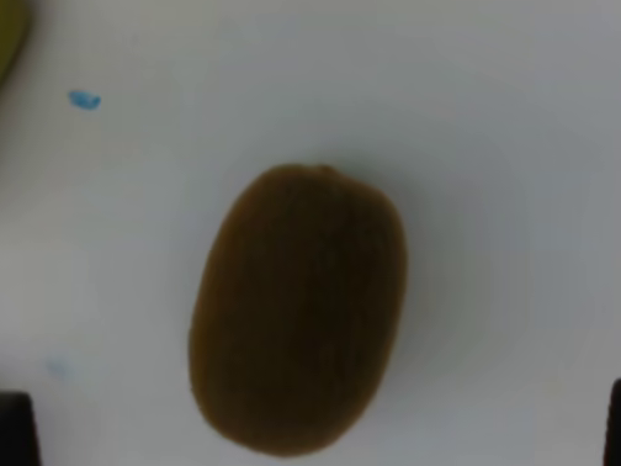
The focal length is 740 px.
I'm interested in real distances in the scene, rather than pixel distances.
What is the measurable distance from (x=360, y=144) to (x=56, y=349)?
0.380 ft

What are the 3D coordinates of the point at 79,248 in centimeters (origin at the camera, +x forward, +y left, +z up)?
(23.5, 7.3, -0.5)

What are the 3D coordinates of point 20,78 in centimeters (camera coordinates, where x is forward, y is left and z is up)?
(23.8, 9.3, 4.9)

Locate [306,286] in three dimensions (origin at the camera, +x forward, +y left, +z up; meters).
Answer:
(0.191, 0.001, -0.014)

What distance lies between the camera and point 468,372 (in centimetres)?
23.1

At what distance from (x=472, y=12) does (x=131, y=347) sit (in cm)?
15.0

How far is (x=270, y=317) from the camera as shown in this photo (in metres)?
0.192

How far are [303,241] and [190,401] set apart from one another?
74 mm

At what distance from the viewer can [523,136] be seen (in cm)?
23.4

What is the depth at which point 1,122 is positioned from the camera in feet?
0.780

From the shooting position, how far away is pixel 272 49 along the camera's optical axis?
23.7cm

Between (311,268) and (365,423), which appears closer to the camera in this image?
(311,268)

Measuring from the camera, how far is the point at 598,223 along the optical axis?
0.232 m

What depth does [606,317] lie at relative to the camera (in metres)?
0.231

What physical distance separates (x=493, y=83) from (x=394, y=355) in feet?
0.297

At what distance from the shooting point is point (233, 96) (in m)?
0.237

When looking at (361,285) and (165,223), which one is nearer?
(361,285)

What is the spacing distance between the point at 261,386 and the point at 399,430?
6.0 cm

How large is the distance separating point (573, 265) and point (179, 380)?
0.127m

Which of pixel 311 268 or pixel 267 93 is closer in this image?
pixel 311 268

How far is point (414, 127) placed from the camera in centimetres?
23.5
